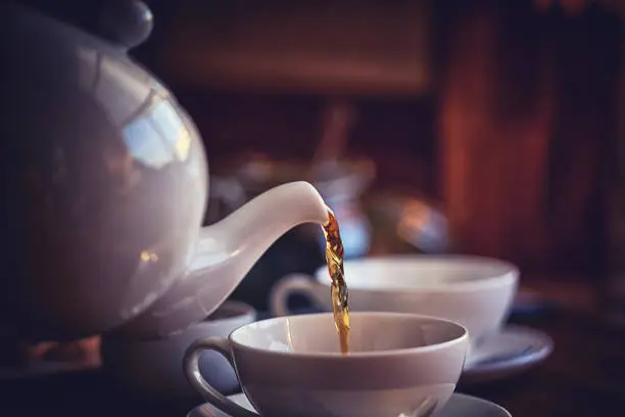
Input: Estimate the distance from the camera to the teacup at pixel 418,288. Give it in metres. A rough figure will do.
Output: 0.56 metres
Input: Which lies at a shorter distance from the camera: the teacup rim at pixel 354,354 or the white saucer at pixel 507,354?
Output: the teacup rim
Input: Find the depth of the teapot spout at pixel 229,257. Give it in metres. A rough figure will do.
Output: 0.49 metres
Input: Give an estimate of the distance between the teacup at pixel 418,288 and the teacup rim at pixel 354,354. Give it in metres. A rough figure will do.
Output: 0.14 metres
Input: distance camera the surface at 22,257
Give it in metres. A rough figure will do.
Output: 0.43 metres
